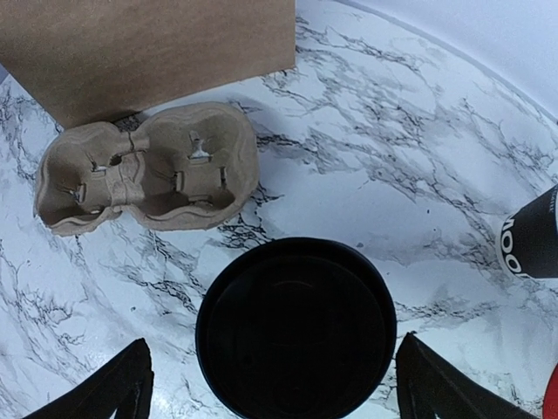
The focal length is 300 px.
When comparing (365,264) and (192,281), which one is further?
(192,281)

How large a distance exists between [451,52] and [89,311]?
49.8 centimetres

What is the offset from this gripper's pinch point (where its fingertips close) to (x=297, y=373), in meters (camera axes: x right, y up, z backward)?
(0.010, -0.021, -0.024)

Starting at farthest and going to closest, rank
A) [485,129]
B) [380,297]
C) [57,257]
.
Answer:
1. [485,129]
2. [57,257]
3. [380,297]

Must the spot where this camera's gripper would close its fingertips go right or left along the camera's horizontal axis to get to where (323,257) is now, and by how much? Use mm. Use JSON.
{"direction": "right", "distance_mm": 20}

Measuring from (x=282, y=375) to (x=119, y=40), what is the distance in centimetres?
26.5

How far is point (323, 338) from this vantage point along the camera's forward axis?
0.394ft

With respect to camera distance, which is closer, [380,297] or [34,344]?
[380,297]

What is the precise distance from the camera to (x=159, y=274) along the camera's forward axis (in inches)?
9.42

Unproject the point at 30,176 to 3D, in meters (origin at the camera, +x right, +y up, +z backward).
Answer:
(-0.284, 0.036, -0.276)

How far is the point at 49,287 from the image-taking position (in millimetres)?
238

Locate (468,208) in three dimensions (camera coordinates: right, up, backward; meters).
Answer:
(0.187, -0.001, -0.244)

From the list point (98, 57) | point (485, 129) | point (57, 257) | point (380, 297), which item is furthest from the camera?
point (485, 129)

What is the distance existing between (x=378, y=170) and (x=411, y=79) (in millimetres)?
125

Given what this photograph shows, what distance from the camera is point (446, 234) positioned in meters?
0.238

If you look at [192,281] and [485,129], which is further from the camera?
[485,129]

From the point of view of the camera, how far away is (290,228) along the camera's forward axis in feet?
0.808

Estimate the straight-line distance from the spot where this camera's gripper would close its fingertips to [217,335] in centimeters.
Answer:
3.8

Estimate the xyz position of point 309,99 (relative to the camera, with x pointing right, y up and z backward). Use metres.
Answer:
(0.037, 0.105, -0.282)

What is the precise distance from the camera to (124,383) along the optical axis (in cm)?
7.1

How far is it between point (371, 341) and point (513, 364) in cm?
22.9

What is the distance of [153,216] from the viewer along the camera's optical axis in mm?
210

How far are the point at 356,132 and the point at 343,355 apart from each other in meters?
0.210

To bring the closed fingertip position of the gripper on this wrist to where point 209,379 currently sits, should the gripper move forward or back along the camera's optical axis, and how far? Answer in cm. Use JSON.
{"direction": "forward", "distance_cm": 2.2}

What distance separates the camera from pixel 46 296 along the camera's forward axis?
9.27 inches

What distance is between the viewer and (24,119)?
0.998 ft

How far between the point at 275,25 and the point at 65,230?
0.253m
